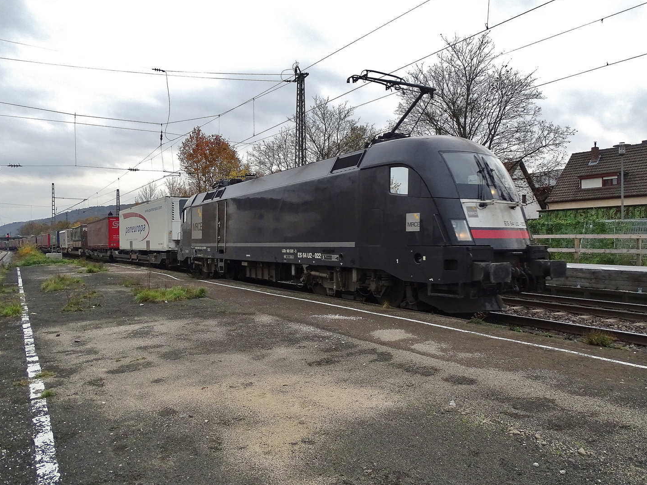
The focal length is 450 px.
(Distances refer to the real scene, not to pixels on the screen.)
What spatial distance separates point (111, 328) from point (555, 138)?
23.7 meters

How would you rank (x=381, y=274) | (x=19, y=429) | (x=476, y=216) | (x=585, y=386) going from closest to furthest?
(x=19, y=429)
(x=585, y=386)
(x=476, y=216)
(x=381, y=274)

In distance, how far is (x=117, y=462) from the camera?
3.07 m

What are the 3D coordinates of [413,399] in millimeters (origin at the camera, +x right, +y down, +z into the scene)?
(816, 1423, 4076)

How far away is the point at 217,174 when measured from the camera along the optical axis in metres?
40.8

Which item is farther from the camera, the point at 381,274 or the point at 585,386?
the point at 381,274

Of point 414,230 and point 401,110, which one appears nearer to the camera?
point 414,230

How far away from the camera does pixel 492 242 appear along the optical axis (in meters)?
7.63

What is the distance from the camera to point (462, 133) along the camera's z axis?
24.3 m

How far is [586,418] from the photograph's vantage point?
11.9 ft

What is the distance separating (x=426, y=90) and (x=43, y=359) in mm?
9858

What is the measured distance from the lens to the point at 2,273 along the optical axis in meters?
22.6

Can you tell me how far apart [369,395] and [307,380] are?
76 cm

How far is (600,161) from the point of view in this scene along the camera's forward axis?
112ft

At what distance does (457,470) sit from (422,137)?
6.49 metres

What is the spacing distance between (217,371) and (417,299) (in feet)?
15.9

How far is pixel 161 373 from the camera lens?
4933 mm

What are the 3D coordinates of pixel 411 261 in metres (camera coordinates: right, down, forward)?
(1.54, 0.34, 7.91)

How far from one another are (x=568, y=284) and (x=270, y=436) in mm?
12243

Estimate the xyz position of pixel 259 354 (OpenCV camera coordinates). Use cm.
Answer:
(-80, 140, 564)

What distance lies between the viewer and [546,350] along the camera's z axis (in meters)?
5.61

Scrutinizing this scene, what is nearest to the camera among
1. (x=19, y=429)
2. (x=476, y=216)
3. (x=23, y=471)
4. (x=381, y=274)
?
(x=23, y=471)

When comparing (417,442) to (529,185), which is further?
(529,185)
